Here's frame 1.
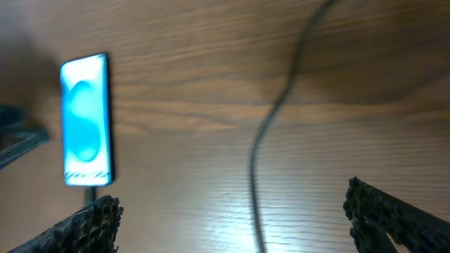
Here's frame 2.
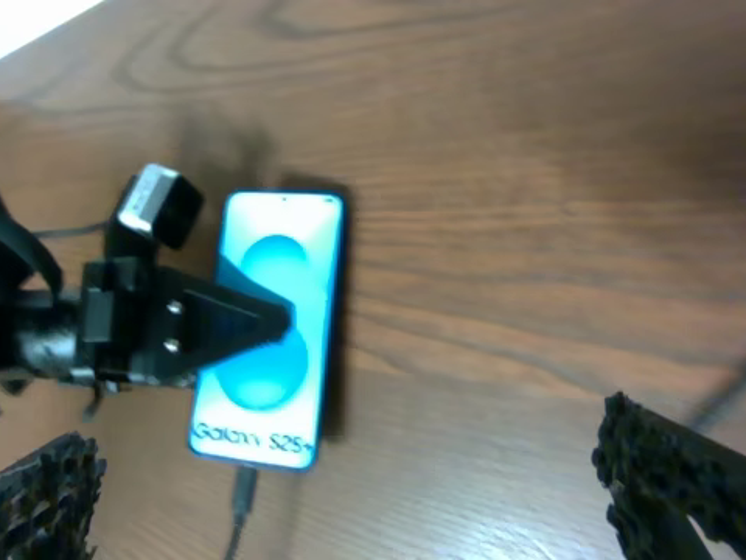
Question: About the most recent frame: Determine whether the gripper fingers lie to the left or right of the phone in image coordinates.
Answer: Right.

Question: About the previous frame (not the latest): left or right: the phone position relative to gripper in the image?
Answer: Left.

